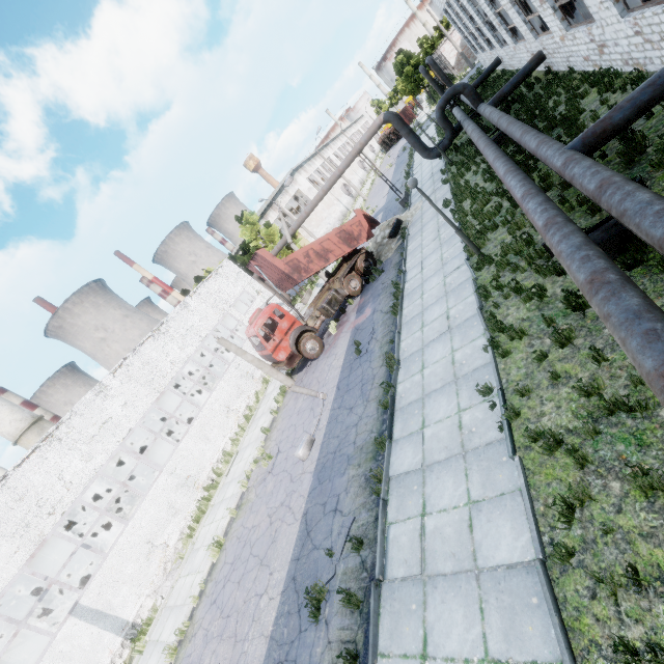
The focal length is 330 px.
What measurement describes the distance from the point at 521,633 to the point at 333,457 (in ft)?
21.4

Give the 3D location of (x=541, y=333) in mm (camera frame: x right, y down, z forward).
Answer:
(4329, 32, 6875)

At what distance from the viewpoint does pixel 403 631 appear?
5.29 metres

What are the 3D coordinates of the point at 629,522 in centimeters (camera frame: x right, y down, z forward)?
(358, 229, 400)

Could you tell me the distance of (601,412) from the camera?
5012 mm

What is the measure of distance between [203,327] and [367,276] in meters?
12.5

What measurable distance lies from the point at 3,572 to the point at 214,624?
9.02 m

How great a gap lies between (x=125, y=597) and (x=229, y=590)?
7.42m

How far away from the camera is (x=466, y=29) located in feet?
95.9

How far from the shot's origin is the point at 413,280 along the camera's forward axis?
1409 cm

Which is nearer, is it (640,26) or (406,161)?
(640,26)

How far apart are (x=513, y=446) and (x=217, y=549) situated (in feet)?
38.0

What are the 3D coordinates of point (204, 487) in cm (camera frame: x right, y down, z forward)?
(-691, 843, 1805)

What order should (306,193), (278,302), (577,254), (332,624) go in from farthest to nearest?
(306,193), (278,302), (332,624), (577,254)

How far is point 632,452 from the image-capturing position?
440cm

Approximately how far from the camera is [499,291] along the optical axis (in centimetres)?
870

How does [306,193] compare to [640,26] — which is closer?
[640,26]

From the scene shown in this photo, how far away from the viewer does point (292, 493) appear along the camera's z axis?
1084cm

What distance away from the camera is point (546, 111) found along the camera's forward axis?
44.4 feet

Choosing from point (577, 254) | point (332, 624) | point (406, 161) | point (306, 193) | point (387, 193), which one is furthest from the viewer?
point (306, 193)

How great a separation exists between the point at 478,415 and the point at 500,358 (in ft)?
4.70

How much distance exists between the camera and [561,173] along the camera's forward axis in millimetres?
7926
